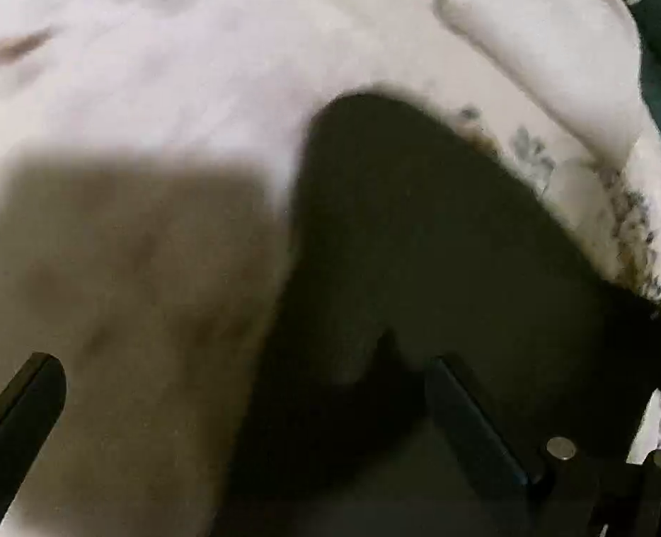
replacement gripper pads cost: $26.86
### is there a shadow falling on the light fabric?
Yes, there's a shadow across the fabric on the left side.

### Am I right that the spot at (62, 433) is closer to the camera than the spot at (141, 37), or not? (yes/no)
yes

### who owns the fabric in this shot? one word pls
Unknown

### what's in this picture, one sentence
A close-up of a big dark object with a rounded corner on pale floral fabric, with black gripper fingers at the lower edges and a shadow on the left.

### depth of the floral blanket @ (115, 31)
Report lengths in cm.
13cm

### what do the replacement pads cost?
The replacement gripper pads cost $26.86.

